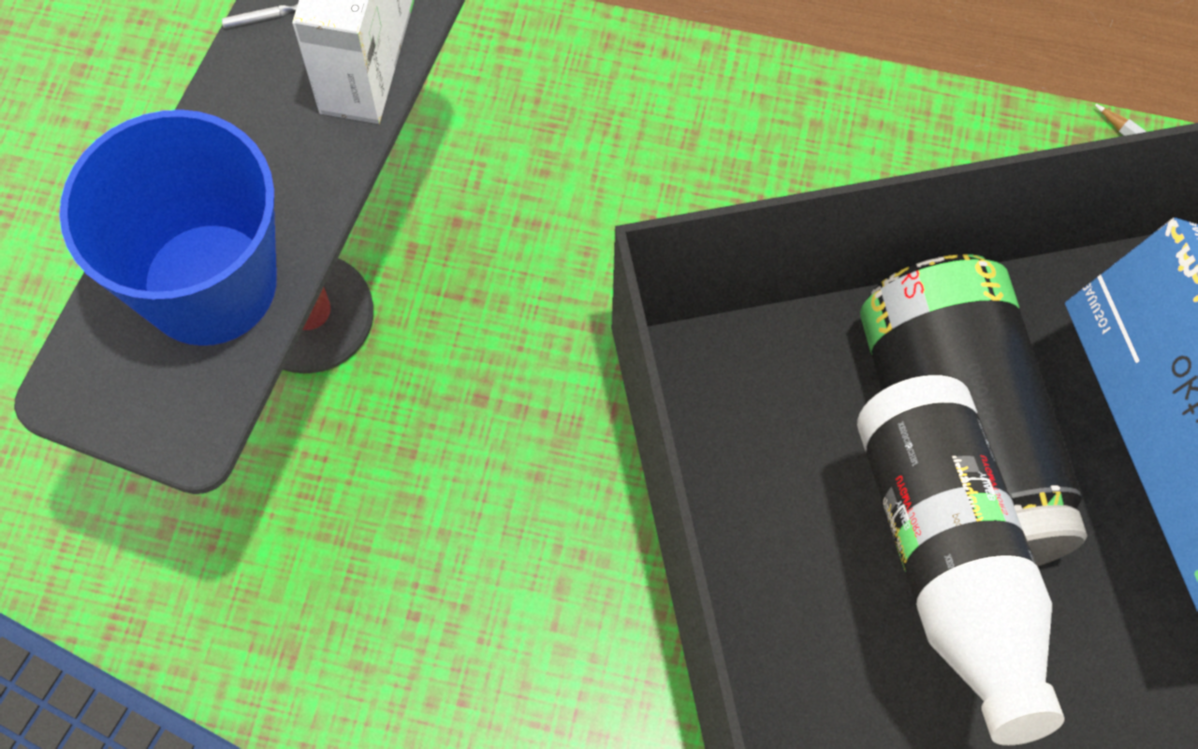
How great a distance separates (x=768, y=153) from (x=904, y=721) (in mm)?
322

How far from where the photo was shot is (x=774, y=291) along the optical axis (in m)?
0.842

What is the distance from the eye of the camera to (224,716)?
77.6 centimetres

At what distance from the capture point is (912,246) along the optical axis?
824 millimetres

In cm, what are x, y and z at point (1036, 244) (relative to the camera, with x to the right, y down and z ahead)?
(23.6, -7.0, 85.5)

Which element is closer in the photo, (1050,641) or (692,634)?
(692,634)

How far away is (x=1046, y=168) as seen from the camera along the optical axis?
770 mm

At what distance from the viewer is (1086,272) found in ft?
2.839

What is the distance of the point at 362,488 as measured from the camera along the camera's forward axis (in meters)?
0.820

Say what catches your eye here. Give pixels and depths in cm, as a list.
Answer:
- cup (176, 223): 69.1 cm
- bottle (964, 550): 66.5 cm

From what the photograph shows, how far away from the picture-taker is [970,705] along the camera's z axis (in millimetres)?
777

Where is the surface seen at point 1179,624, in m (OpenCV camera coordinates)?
(0.290, 0.125, 0.793)

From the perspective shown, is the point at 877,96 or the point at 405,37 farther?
the point at 877,96

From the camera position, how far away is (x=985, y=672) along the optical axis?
0.649 meters

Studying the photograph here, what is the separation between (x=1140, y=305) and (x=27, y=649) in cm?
56.0

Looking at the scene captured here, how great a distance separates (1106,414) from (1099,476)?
35mm

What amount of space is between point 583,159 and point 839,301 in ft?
0.538

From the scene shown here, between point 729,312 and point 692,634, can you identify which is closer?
point 692,634
